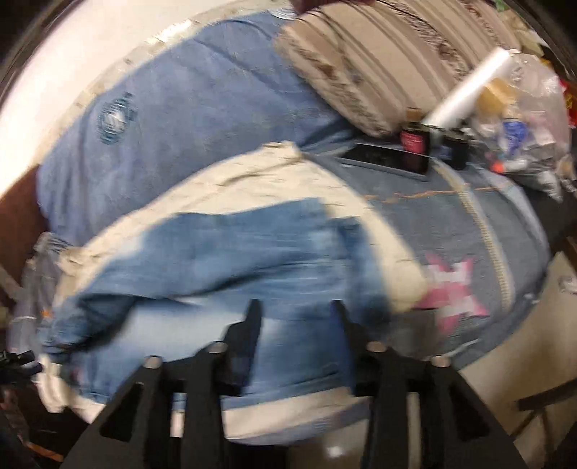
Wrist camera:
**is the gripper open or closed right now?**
the gripper is open, with a gap between its two fingers.

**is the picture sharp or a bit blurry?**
a bit blurry

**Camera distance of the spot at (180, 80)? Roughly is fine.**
39 cm

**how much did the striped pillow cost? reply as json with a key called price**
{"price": "can't tell from the photo"}

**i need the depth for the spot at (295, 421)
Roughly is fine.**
15 cm

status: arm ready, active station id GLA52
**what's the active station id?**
GLA52

